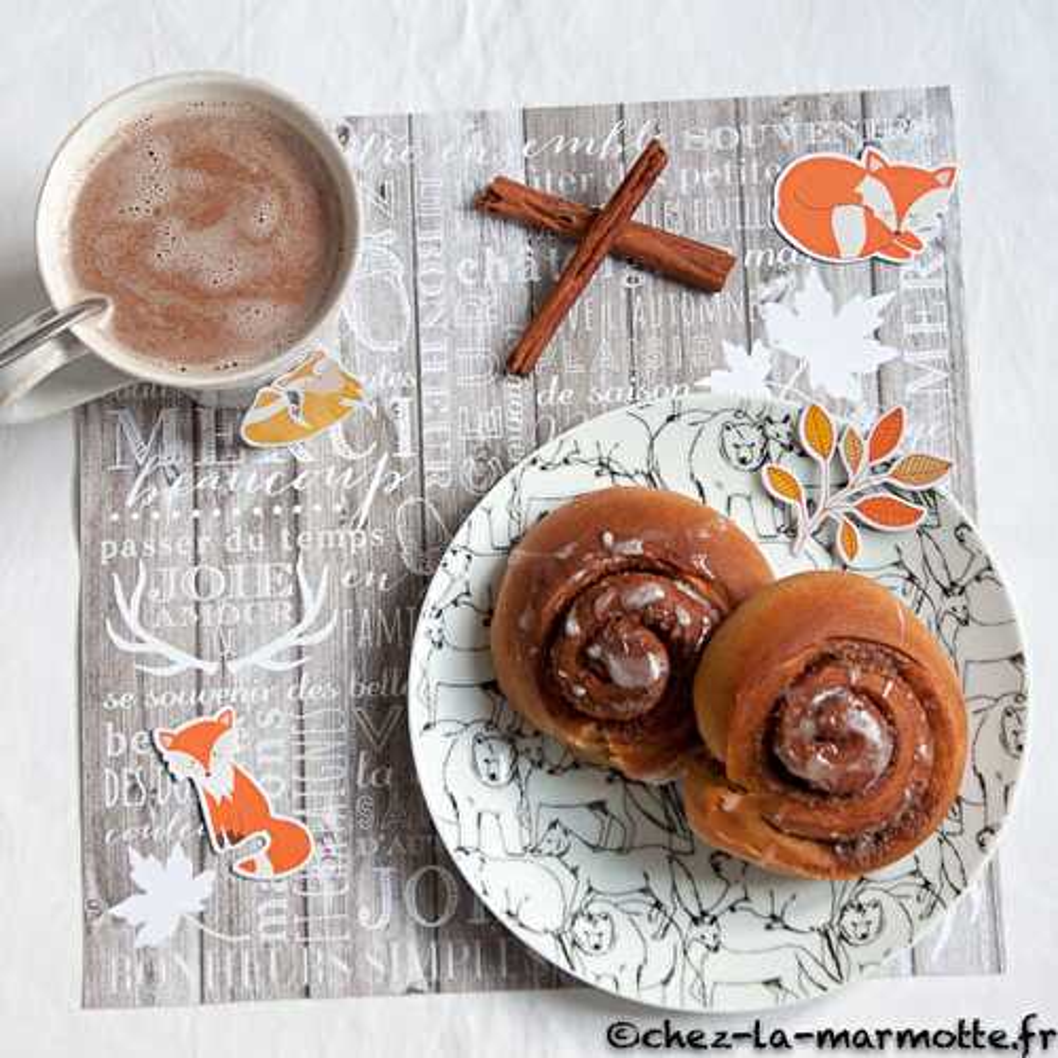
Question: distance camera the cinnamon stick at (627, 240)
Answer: 75.3 cm.

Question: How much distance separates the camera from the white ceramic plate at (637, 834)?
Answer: 73.3 cm.

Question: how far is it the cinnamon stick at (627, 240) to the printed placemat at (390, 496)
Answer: 12.0 cm.

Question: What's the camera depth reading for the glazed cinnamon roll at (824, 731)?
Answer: 66.4 cm.

